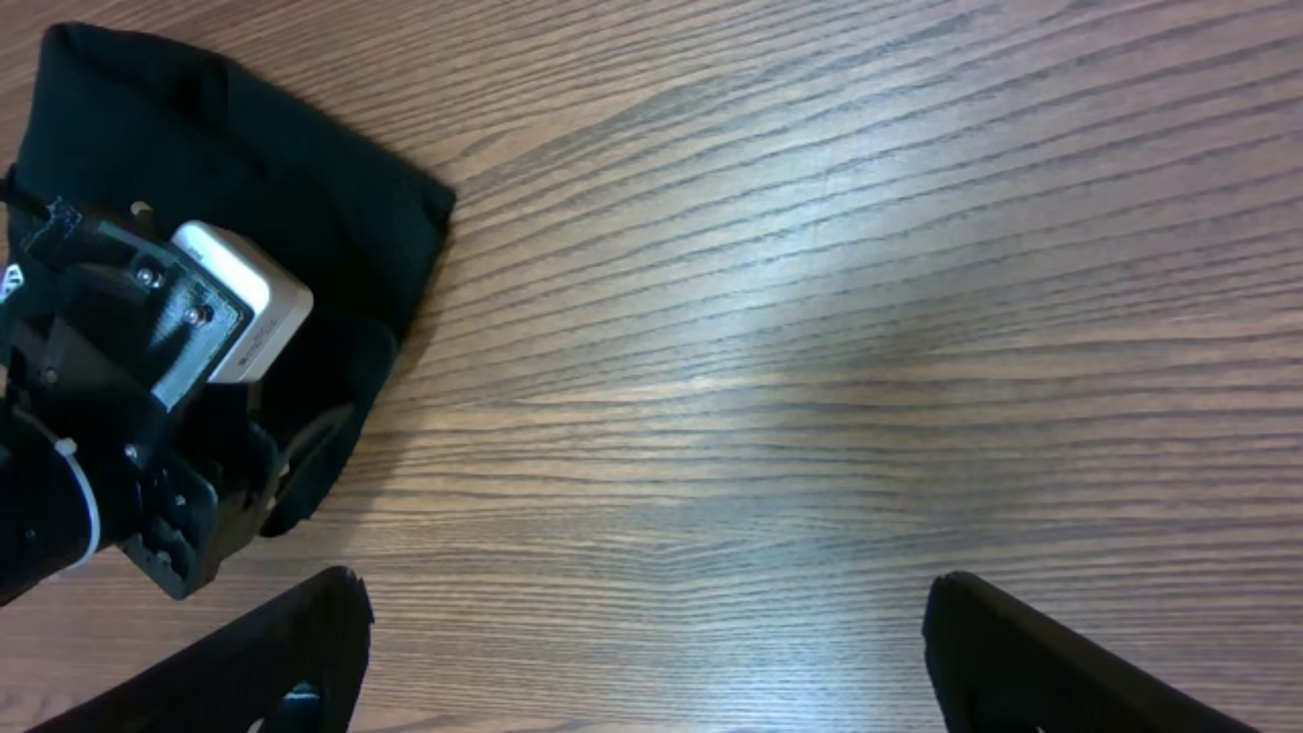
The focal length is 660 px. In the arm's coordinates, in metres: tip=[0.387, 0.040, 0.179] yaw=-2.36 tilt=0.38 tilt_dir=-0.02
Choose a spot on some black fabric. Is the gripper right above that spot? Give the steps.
Black fabric: pixel (159, 129)
Where the gripper would land: (769, 379)
Gap right in the picture ≈ -0.297 m
Gap up in the picture ≈ 0.111 m
Picture right, in the arm's axes = (cos(yaw), sin(yaw)) = (cos(-2.36), sin(-2.36)) = (-0.710, -0.704)
Picture up, in the arm's axes = (-sin(yaw), cos(yaw)) = (0.704, -0.710)
Move = gap right × picture right + gap up × picture up = -0.297 × (-0.710, -0.704) + 0.111 × (0.704, -0.710) = (0.289, 0.130) m
Target = tip + move = (0.387, 0.040) + (0.289, 0.130) = (0.676, 0.170) m
Distance to move = √(0.289² + 0.130²) = 0.317 m
Lined up (within 0.02 m)? 0.317 ≥ 0.02, so no
